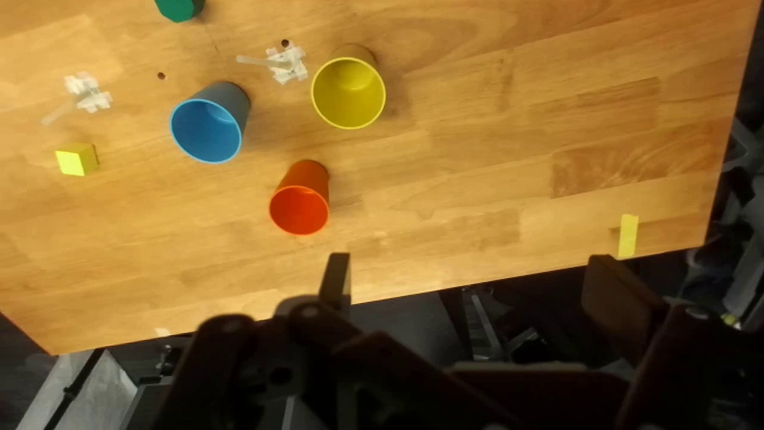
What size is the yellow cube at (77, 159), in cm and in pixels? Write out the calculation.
True size ≈ 4.2 cm
Endpoints: (72, 144), (83, 175)
Size in the image = √((83 − 72)² + (175 − 144)²) = 33 px
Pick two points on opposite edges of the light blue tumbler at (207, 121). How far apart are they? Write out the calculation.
True size ≈ 9.3 cm
Endpoints: (199, 160), (217, 82)
Size in the image = √((217 − 199)² + (160 − 82)²) = 80 px
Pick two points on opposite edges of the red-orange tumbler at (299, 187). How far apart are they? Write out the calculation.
True size ≈ 9.7 cm
Endpoints: (299, 161), (299, 235)
Size in the image = 235 − 161 = 74 px
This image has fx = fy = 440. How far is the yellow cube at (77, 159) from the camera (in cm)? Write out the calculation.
Distance = focal length × true size ÷ size in the image = 440 × 4.2 ÷ 33 = 56.0 cm
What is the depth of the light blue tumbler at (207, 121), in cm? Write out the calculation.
Distance = focal length × true size ÷ size in the image = 440 × 9.3 ÷ 80 = 51.2 cm
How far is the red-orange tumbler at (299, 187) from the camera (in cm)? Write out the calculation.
Distance = focal length × true size ÷ size in the image = 440 × 9.7 ÷ 74 = 57.7 cm
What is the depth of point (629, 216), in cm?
65.0
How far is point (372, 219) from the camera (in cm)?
65.8
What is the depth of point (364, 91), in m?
0.527
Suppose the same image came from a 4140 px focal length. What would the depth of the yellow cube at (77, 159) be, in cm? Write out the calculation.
Distance = focal length × true size ÷ size in the image = 4140 × 4.2 ÷ 33 = 526.9 cm
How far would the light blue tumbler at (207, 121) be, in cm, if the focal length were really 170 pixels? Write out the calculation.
Distance = focal length × true size ÷ size in the image = 170 × 9.3 ÷ 80 = 19.8 cm
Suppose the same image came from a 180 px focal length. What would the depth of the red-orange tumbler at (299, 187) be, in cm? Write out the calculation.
Distance = focal length × true size ÷ size in the image = 180 × 9.7 ÷ 74 = 23.6 cm
